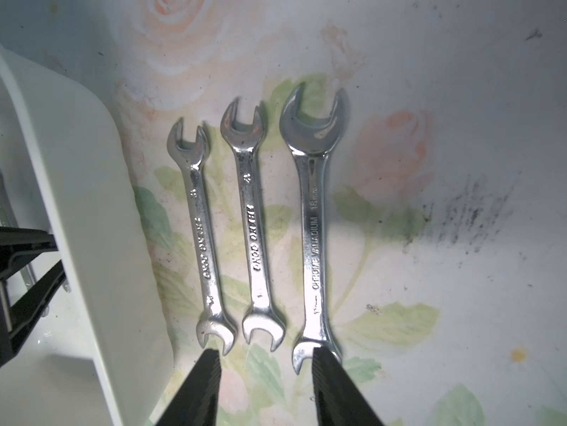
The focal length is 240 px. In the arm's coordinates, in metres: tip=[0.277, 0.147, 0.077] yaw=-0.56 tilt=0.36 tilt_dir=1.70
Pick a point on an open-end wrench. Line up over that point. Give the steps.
Open-end wrench: at (312, 141)
Going straight down, the gripper lands at: (284, 281)
Error right in the picture: about 0.015 m
Error up in the picture: about 0.084 m
Picture right, in the arm's axes = (cos(yaw), sin(yaw)) = (cos(-0.56), sin(-0.56)) = (0.847, -0.531)
Picture up, in the arm's axes = (-sin(yaw), cos(yaw)) = (0.531, 0.847)
Move = error right * picture right + error up * picture up = 0.015 * (0.847, -0.531) + 0.084 * (0.531, 0.847) = (0.057, 0.063) m
Target = tip + move = (0.277, 0.147) + (0.057, 0.063) = (0.334, 0.210) m
Distance to move = sqrt(0.057^2 + 0.063^2) = 0.085 m
Already lined up (within 0.02 m)? 0.085 >= 0.02, so no
